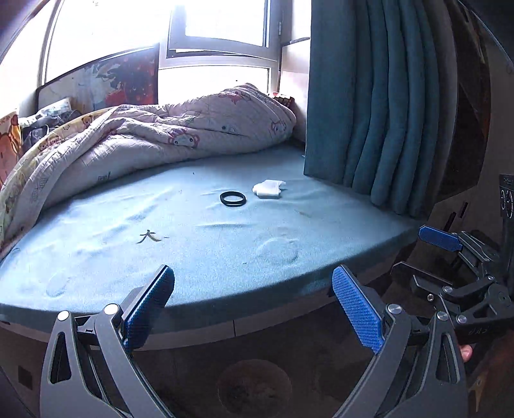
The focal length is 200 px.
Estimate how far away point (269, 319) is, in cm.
33.3
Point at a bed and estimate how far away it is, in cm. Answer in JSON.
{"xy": [199, 251], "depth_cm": 28.2}
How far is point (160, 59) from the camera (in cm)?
63.8
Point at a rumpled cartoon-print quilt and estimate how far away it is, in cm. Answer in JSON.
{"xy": [134, 141], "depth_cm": 50.1}
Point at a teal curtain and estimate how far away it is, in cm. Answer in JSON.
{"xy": [369, 106], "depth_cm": 37.9}
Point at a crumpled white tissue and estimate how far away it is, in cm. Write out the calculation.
Pixel: (269, 187)
Edges: (252, 188), (281, 190)
Span in pixels = sqrt((281 - 252)^2 + (190 - 188)^2) = 29 px
Physical span: about 6.4 cm
Depth = focal length * physical span / span in pixels = 200 * 6.4 / 29 = 44.1 cm
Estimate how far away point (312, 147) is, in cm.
50.5
